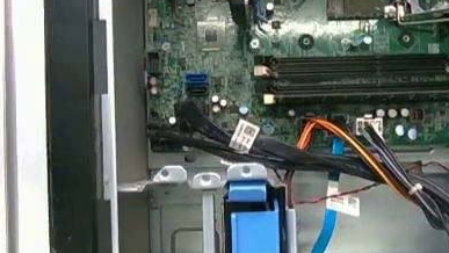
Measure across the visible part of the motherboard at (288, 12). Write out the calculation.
Real size ≈ 22.1 cm
Opposite edges: (147, 12), (444, 12)
Size in the image = 444 - 147 = 297 px
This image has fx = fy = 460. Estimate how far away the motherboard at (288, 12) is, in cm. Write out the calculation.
Depth = focal length * real size / size in the image = 460 * 22.1 / 297 = 34.2 cm
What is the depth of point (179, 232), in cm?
36.2
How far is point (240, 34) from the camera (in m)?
0.346
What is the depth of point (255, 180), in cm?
20.5
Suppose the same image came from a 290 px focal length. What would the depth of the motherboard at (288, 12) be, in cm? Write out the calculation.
Depth = focal length * real size / size in the image = 290 * 22.1 / 297 = 21.6 cm
